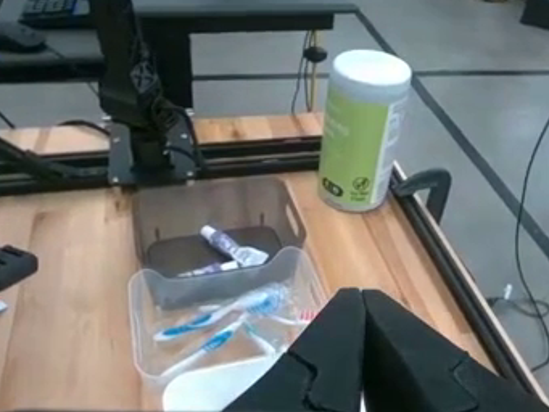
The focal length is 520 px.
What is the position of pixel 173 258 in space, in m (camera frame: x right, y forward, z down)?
(-0.121, 0.642, 0.064)

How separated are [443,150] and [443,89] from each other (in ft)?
1.83

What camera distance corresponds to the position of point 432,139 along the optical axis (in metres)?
2.22

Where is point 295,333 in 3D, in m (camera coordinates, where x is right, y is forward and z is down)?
(0.022, 0.514, 0.127)

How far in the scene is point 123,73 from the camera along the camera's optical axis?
0.65 m

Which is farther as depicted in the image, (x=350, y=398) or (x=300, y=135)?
(x=300, y=135)

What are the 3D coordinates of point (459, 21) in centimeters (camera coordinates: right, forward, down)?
(117.9, 321.7, -117.2)

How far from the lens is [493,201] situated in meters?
1.90

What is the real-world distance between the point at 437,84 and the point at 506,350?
2.29m

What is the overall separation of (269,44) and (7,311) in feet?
7.94

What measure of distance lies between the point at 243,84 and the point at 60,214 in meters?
1.85

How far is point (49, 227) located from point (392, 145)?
0.43 meters

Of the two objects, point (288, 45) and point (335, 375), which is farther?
point (288, 45)

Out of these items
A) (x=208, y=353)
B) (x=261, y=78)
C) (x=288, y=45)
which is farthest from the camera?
(x=288, y=45)

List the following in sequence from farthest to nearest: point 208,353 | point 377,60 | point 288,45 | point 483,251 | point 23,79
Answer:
point 288,45 → point 483,251 → point 23,79 → point 377,60 → point 208,353

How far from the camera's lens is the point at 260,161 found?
0.78 meters

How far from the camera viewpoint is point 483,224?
71.07 inches

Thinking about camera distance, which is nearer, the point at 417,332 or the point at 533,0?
the point at 417,332

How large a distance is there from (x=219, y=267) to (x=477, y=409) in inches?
22.80

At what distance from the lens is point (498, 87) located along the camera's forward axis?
2594 mm

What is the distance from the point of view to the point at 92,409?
480mm

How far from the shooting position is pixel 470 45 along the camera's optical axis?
116.27 inches

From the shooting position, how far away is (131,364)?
20.26 inches
